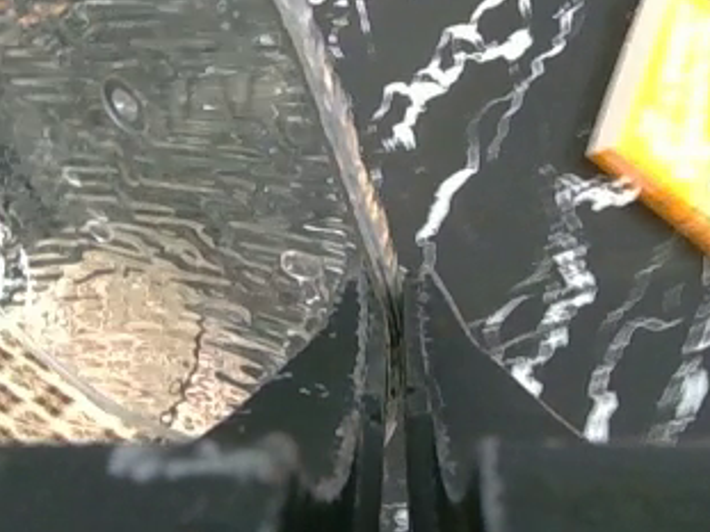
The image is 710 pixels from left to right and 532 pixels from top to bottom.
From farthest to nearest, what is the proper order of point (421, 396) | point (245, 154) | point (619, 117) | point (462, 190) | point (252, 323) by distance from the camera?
1. point (619, 117)
2. point (462, 190)
3. point (252, 323)
4. point (245, 154)
5. point (421, 396)

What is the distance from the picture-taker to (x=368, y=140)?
428 millimetres

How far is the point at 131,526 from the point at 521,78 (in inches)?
18.48

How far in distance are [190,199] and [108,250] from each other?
0.03 m

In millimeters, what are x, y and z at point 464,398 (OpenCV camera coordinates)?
(11, 13, 89)

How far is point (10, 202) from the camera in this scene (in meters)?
0.20

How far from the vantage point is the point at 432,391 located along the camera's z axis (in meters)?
0.09

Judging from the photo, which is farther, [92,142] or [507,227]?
[507,227]

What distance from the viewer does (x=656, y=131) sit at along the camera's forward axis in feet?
1.62

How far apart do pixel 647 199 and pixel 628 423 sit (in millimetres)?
127

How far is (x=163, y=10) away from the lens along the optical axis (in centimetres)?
15.4

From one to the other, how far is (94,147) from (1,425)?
165 mm

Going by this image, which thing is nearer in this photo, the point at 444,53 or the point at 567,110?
the point at 444,53

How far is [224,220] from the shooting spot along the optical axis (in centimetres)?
17.6

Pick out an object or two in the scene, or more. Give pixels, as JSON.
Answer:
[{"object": "glass bowl", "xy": [55, 65]}]

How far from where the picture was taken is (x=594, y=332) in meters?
0.49

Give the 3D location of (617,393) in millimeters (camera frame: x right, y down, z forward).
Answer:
(144, 69, 492)

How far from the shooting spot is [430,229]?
44.1cm
